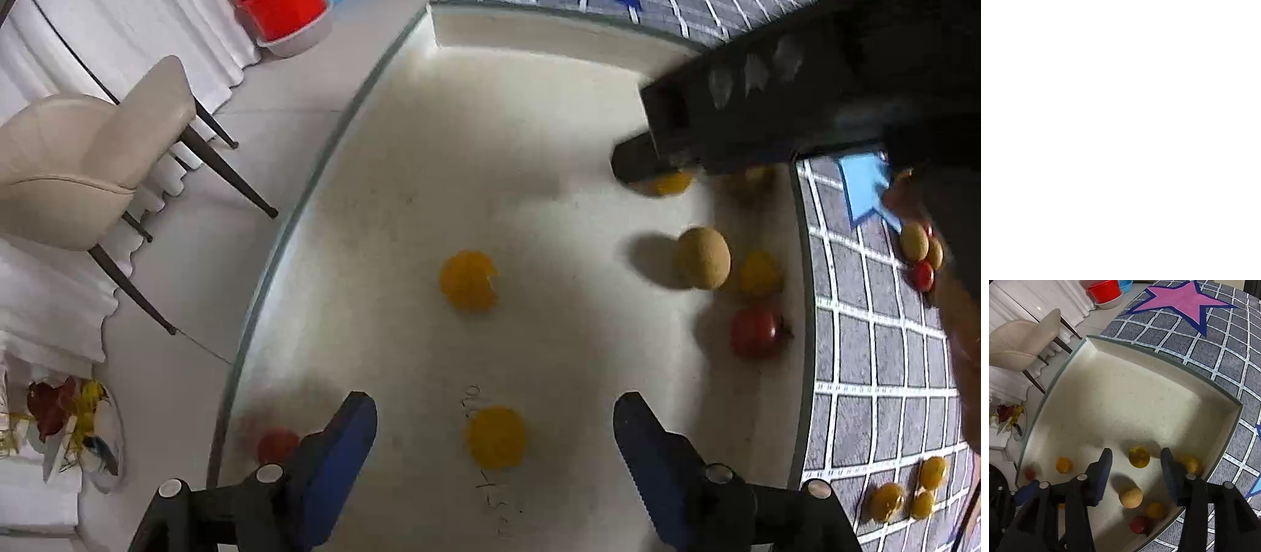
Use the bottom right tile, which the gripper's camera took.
Is the yellow fruit at (1139, 456)'s width bigger than 4cm? Answer yes or no.
Answer: no
Estimate how far from the lens the shallow white box at (1130, 391) is. No need to be exact. Use a full sentence.
Answer: From the look of it, the shallow white box at (1130, 391) is 15cm from the camera.
